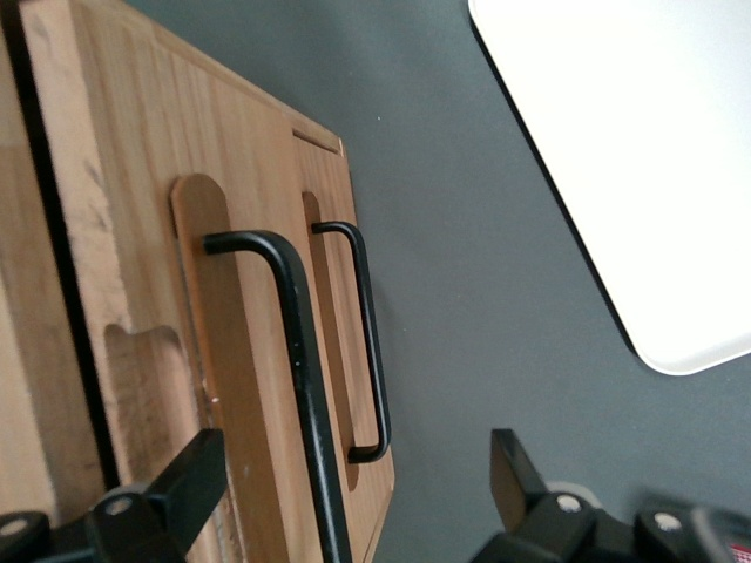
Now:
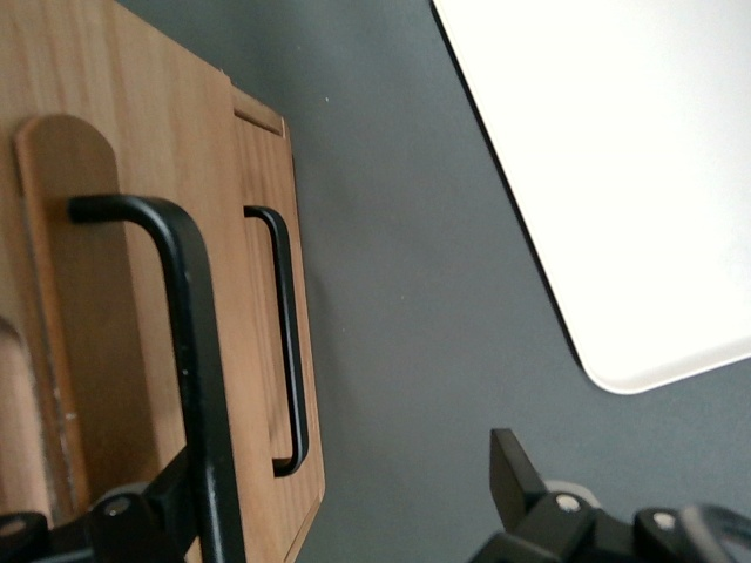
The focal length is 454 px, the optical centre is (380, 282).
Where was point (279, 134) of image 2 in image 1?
[339, 153]
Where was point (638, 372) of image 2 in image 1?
[691, 354]
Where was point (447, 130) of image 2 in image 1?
[493, 139]
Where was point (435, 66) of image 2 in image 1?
[479, 80]
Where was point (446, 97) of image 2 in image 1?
[490, 108]
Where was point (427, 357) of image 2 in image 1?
[485, 350]
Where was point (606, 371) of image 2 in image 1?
[659, 354]
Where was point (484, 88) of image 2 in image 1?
[525, 97]
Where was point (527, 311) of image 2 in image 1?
[578, 302]
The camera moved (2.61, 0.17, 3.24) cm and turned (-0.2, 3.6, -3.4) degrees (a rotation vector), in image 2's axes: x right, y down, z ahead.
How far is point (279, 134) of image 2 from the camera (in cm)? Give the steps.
Match in image 1: (339, 153)
Lens distortion: small
With the camera's turn undone = (339, 153) rotated by (0.2, -3.6, 3.4) degrees = (318, 147)
Disparity in x = 318 - 279 = 39 px
Pixels from centre = 318 - 380 = -62 px
Depth = (focal length · move right - pixels from centre · move ahead) / disparity = (454 · 2.61 - (-62) · 3.24) / 39 = (1184.94 - (-200.88)) / 39 = 1385.82 / 39 = 35.5 cm
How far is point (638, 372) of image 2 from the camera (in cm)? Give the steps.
Match in image 1: (691, 354)
Lens distortion: small
With the camera's turn undone = (691, 354) rotated by (0.2, -3.6, 3.4) degrees = (646, 366)
Disparity in x = 646 - 638 = 8 px, too small to triangulate
Estimated depth ≈ 36.5 cm
